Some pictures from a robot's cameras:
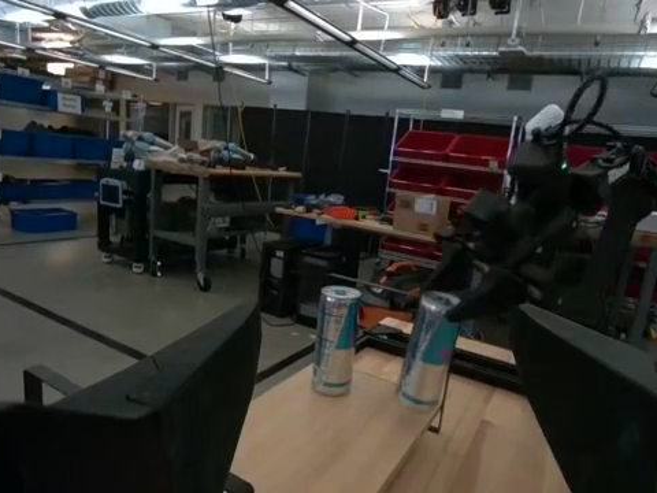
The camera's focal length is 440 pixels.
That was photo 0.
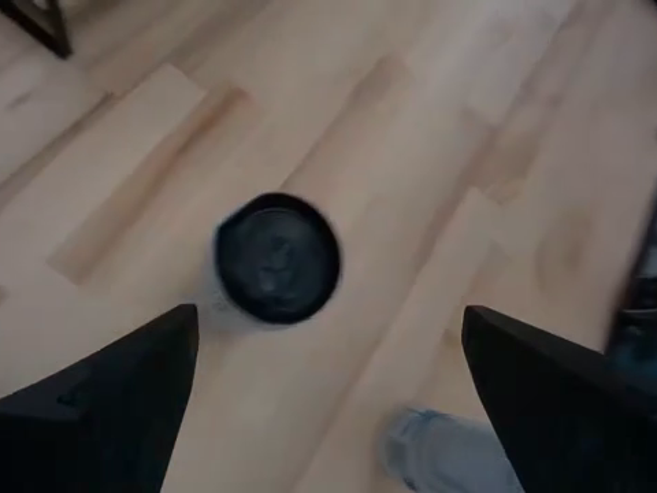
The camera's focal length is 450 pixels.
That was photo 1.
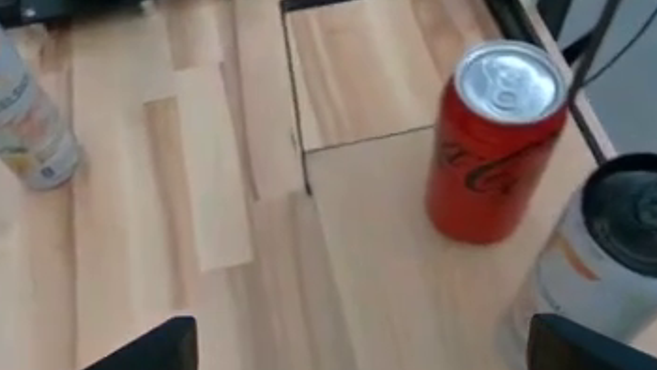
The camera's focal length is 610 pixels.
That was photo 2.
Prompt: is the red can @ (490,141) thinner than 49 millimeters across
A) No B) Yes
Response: A

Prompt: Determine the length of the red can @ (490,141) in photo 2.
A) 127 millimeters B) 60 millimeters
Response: A

